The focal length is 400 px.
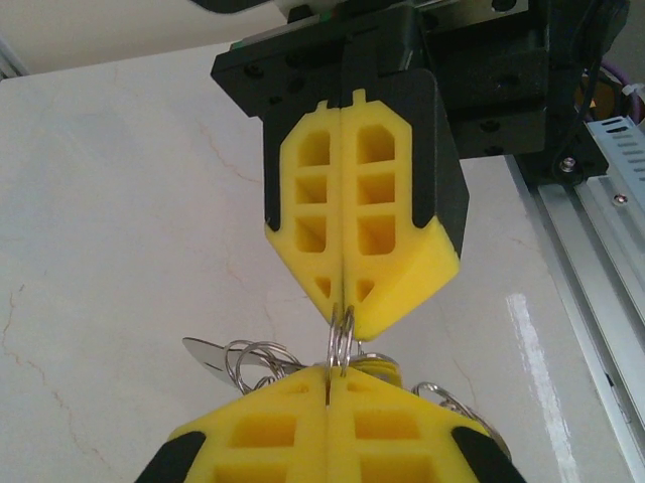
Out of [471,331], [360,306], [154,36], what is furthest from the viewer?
[154,36]

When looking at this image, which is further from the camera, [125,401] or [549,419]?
[125,401]

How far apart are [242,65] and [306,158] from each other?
0.131ft

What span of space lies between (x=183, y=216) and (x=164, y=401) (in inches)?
7.16

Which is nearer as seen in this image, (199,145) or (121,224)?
(121,224)

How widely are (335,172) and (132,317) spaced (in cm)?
30.2

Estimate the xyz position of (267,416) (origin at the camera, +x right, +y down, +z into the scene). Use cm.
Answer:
(-1.0, 3.2, 7.1)

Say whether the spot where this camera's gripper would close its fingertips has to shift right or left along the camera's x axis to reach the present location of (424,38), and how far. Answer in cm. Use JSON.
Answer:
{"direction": "right", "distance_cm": 2.7}

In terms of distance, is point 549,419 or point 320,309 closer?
point 320,309

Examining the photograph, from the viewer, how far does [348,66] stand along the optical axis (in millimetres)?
109

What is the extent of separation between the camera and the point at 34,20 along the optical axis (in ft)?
2.071

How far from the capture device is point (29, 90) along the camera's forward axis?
23.92 inches

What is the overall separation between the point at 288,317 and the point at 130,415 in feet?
0.452

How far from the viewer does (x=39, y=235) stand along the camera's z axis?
42.0 centimetres

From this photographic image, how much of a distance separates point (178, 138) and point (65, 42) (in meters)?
0.380

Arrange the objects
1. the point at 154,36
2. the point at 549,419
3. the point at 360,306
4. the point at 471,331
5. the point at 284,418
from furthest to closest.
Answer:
the point at 154,36 → the point at 471,331 → the point at 549,419 → the point at 360,306 → the point at 284,418

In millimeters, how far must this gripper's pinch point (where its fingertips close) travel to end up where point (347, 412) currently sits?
24

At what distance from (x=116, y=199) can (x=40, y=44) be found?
1.454ft

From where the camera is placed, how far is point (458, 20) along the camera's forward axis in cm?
11.3

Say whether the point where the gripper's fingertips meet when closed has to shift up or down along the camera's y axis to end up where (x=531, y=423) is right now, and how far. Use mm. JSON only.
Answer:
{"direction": "down", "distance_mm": 82}

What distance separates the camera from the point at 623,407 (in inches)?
9.81

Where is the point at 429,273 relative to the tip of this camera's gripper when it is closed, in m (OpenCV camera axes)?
(0.026, -0.026, 0.009)

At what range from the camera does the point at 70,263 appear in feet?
1.282

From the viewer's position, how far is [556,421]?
249 millimetres

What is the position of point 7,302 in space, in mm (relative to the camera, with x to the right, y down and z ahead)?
(-301, 59, 374)

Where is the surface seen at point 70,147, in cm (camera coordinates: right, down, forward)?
(-32.5, -12.0, 50.4)

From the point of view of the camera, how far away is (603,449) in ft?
0.778
